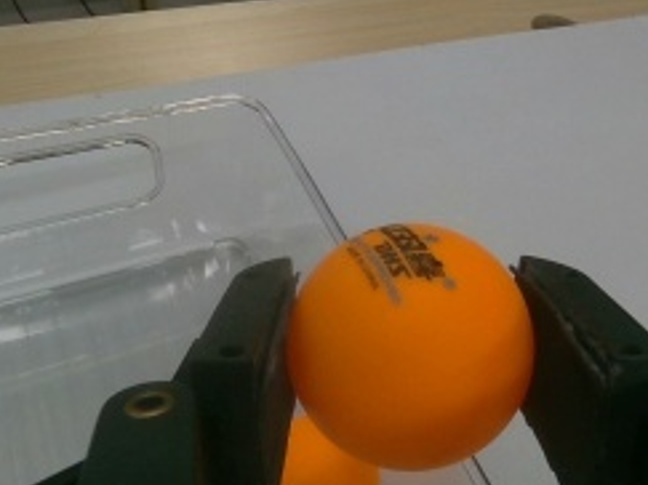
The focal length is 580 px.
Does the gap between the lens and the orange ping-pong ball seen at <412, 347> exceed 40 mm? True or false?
true
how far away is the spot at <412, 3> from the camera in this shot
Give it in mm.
450 mm or so.
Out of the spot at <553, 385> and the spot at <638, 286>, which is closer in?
That would be the spot at <553, 385>.
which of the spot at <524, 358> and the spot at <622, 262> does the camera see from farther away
The spot at <622, 262>, I'd say.
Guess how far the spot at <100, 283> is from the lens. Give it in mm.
Depth: 238 mm.
